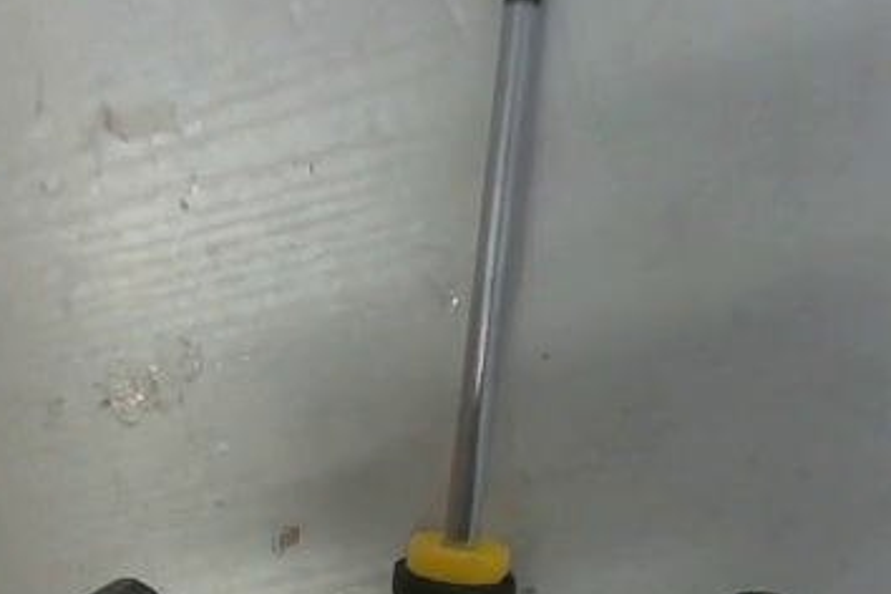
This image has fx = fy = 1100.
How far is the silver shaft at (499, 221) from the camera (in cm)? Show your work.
Physical span ≈ 8.6 cm
Opposite edges: (462, 541), (525, 1)
Span in the image = √((525 - 462)² + (541 - 1)²) = 544 px
Depth = focal length · physical span / span in the image = 1100 · 8.6 / 544 = 17.4 cm
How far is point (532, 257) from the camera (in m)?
0.178
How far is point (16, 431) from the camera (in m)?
0.184
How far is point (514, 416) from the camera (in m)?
0.184
